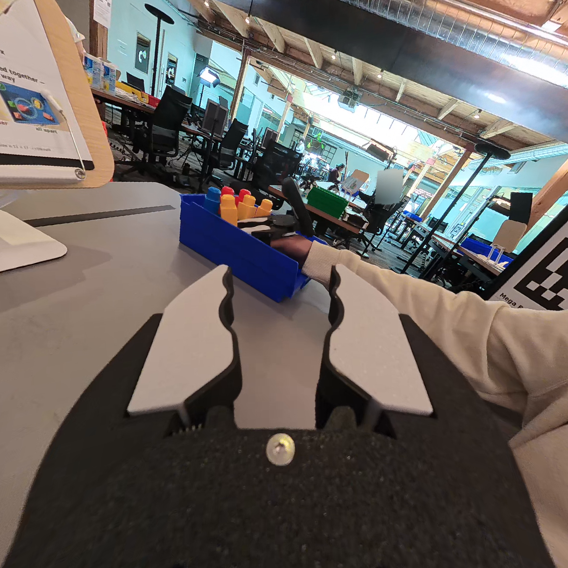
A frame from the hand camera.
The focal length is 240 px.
(1) Estimate the distance from the camera to the surface at (405, 331). Round it.
Solution: Maybe 8cm.
(2) For the log: distance between the surface at (337, 28) and the surface at (343, 199)? Round it.
Solution: About 325cm.
(3) For this photo, is the surface at (255, 287) or the surface at (45, 306) closer to the camera?
Solution: I'd say the surface at (45, 306).
(4) Find the depth of the surface at (343, 199). Round it.
Solution: 171cm from the camera.
(5) What margin of depth does the surface at (337, 28) have over the surface at (402, 323)? Round it.
Solution: by 314cm
(6) how far away is the surface at (349, 282) from the camera in this shot
Round it.
Solution: Looks like 11cm.
(7) distance from the surface at (45, 306) to the surface at (402, 323)? Round it.
Solution: Estimated: 38cm.
